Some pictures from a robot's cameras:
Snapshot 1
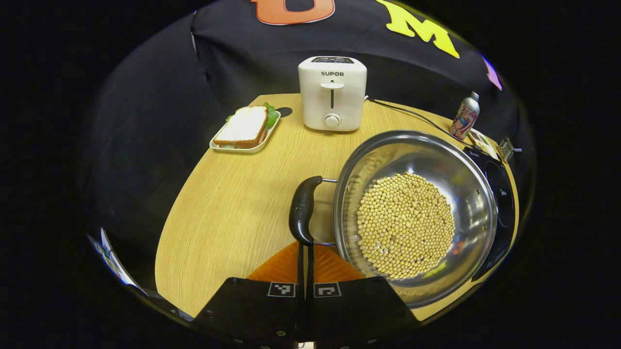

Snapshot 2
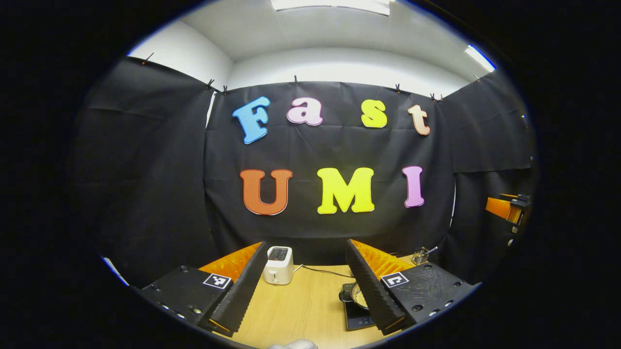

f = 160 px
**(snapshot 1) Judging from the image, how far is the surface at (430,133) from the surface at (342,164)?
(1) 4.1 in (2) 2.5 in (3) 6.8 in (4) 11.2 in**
4

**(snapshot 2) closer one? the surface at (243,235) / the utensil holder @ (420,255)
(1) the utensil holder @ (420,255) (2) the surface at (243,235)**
1

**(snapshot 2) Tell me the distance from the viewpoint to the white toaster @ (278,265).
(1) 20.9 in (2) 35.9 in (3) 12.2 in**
1

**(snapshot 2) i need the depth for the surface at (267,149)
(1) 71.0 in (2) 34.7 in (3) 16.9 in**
2

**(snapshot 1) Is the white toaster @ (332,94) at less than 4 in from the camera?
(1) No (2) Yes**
1

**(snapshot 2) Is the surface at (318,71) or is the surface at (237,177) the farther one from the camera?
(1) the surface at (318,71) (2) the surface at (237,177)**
1

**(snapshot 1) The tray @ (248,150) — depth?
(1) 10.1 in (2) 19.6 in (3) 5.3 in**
1

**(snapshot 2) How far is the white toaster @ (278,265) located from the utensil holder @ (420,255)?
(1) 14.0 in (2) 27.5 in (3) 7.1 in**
2

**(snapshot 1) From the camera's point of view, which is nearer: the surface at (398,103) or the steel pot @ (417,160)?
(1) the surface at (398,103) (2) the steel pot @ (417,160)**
2

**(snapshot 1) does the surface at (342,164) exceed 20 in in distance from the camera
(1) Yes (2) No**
2

